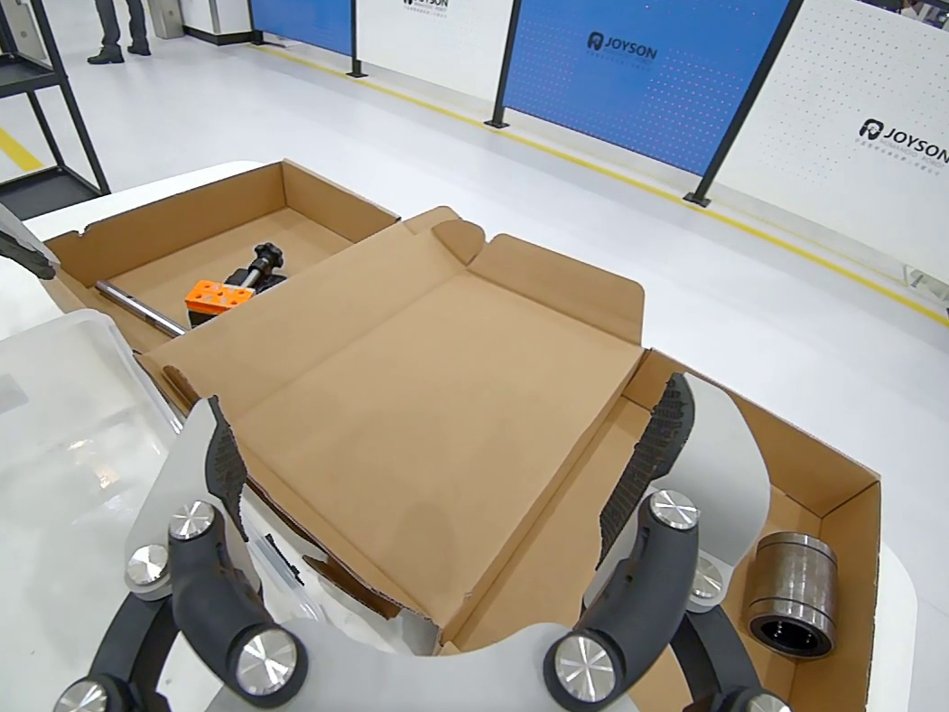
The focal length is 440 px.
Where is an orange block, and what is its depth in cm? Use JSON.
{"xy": [218, 296], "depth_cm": 40.7}
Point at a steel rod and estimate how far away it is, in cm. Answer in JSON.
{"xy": [136, 306], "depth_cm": 44.5}
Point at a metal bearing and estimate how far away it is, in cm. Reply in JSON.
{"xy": [794, 595], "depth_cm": 27.1}
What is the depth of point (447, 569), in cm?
25.1
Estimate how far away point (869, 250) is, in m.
2.064
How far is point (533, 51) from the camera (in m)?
2.488
